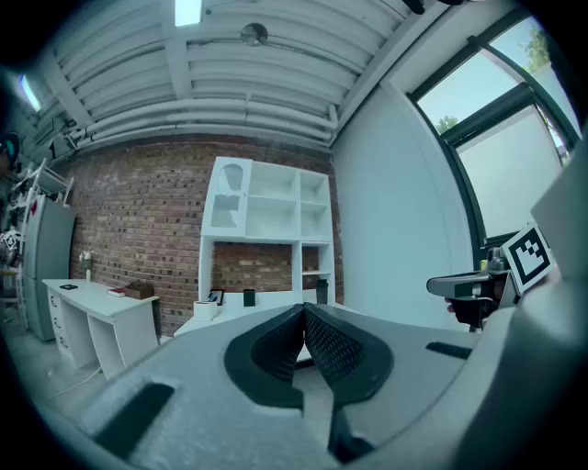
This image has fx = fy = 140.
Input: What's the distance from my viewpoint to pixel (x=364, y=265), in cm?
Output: 118.1 centimeters, roughly.
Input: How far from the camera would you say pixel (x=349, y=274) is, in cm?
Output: About 135.5 centimeters from the camera.
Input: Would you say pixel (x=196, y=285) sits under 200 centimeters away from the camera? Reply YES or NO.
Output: YES
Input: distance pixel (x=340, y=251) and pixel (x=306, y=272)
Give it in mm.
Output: I get 615 millimeters.
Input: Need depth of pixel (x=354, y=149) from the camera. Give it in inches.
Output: That's 51.6 inches.
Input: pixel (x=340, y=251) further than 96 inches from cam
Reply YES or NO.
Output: NO
